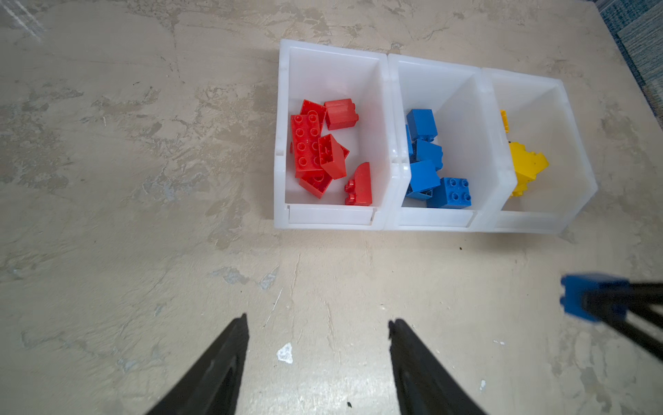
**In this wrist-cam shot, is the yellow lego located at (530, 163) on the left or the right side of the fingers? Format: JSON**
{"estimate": "right"}

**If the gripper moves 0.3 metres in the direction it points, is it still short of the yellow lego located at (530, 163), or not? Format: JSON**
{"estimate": false}

